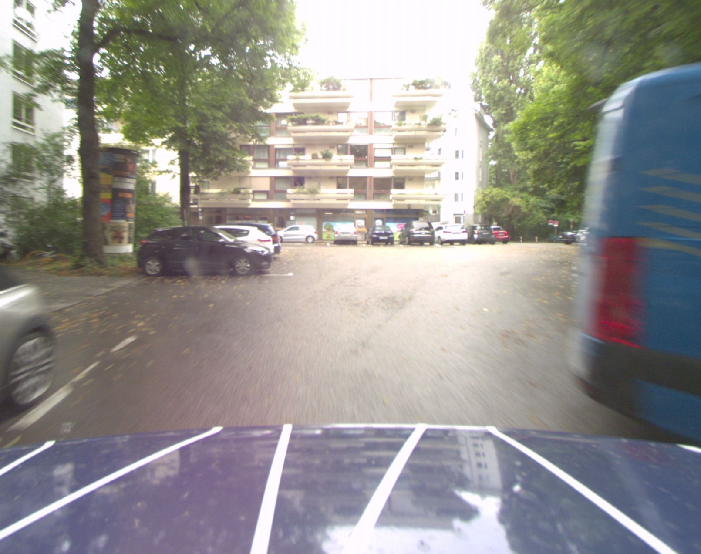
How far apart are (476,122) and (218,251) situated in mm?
48141

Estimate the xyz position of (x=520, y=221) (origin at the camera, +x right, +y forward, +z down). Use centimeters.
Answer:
(2016, 5225, -705)

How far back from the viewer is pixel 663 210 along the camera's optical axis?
2215 mm

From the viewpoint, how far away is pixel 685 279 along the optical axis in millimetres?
2184

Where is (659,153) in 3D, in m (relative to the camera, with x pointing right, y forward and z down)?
(1.53, 2.22, -0.64)

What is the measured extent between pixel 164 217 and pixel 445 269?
12.2 m

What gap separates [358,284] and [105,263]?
7.57m

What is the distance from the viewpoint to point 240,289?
31.4 ft

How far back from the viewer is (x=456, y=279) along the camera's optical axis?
1157cm

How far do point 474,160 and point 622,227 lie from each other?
5287cm

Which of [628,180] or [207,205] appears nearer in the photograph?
[628,180]

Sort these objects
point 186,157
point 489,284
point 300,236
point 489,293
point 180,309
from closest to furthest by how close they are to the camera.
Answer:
point 180,309, point 489,293, point 489,284, point 186,157, point 300,236

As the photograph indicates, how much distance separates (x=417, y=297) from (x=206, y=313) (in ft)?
14.6

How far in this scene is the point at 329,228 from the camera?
3382 centimetres

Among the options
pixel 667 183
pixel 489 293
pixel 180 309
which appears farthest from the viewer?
pixel 489 293

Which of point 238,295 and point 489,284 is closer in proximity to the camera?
point 238,295

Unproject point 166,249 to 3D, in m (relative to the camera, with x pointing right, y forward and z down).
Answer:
(-5.28, 10.58, -0.74)

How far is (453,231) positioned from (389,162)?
907cm

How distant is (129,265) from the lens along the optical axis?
41.8 feet

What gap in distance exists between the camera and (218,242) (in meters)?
11.1

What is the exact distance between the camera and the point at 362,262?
15.7 metres

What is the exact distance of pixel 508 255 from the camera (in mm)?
20252

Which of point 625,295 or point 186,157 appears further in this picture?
point 186,157
